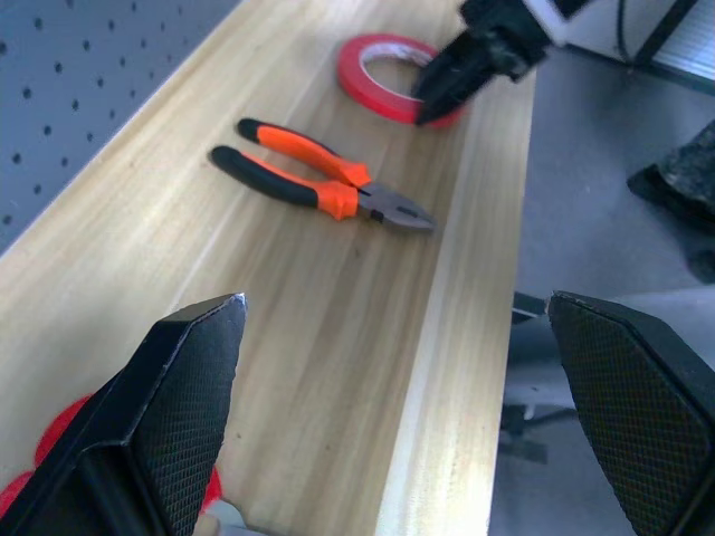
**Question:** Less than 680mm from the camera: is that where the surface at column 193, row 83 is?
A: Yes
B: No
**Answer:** A

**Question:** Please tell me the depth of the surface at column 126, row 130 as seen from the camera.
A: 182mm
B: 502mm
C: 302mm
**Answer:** C

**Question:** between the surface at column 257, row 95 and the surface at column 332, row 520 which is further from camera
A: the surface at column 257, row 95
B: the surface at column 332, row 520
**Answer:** A

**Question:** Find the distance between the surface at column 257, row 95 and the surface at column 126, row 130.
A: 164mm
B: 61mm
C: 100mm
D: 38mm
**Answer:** C

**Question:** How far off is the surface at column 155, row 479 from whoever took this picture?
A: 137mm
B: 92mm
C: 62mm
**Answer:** C

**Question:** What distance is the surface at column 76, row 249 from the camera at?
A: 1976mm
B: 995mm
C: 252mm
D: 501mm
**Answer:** C

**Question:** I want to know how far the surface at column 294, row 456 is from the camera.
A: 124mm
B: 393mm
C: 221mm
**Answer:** C

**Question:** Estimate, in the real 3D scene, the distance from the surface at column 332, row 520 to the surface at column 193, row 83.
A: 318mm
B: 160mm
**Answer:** A

